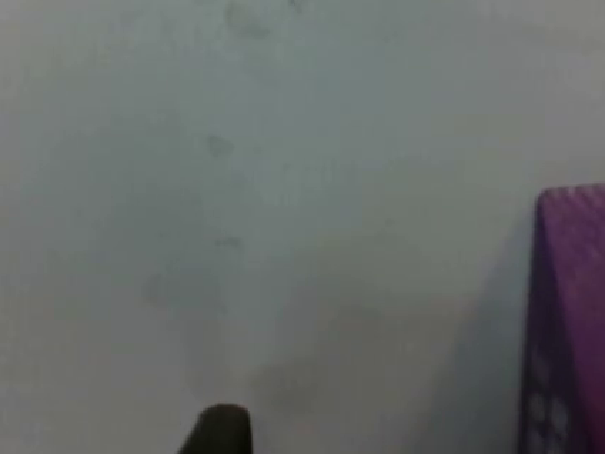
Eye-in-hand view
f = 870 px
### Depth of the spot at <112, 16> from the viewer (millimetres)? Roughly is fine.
111 mm

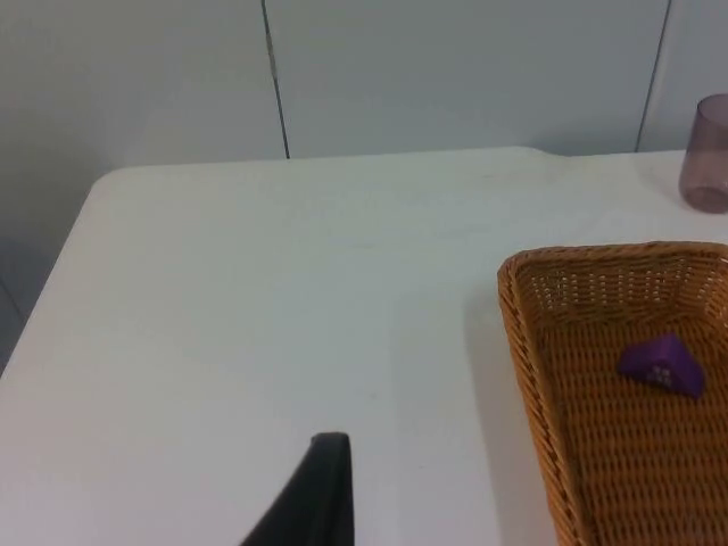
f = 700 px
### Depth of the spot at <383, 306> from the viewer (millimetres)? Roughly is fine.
626 mm

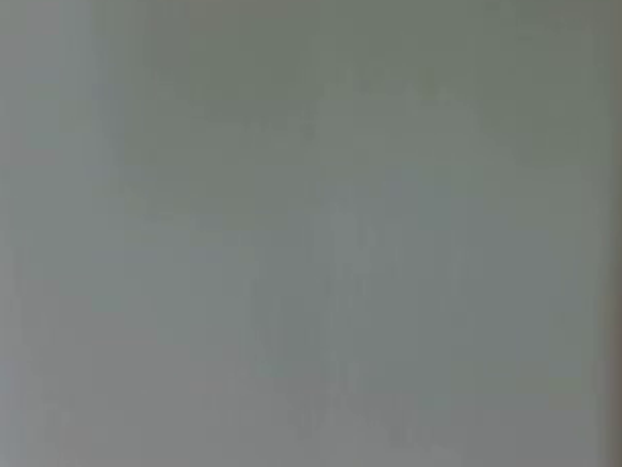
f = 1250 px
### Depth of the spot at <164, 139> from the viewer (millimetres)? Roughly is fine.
193 mm

